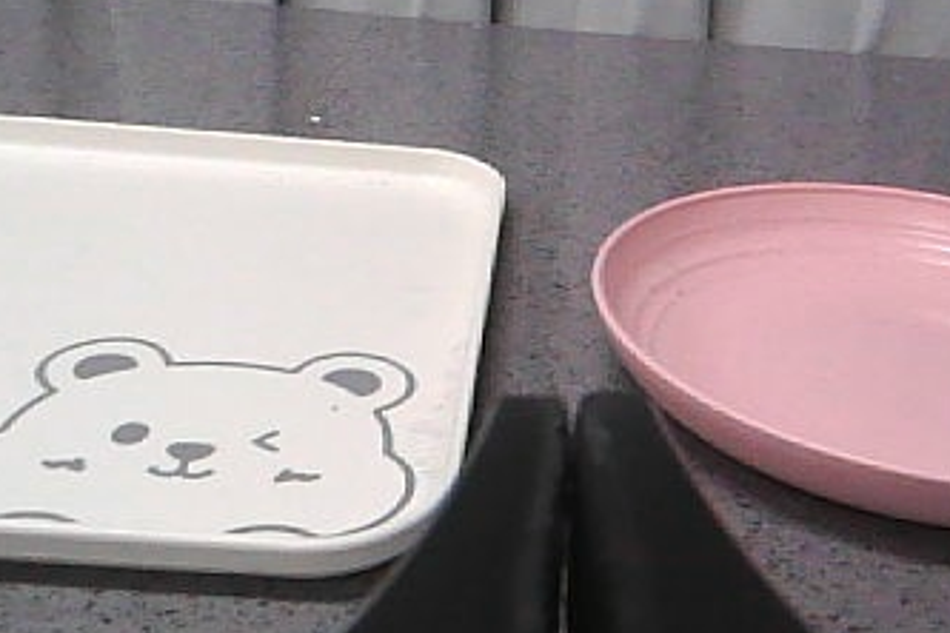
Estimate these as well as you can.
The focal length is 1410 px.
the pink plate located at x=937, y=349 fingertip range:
0.345 meters
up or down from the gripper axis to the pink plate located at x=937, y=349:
down
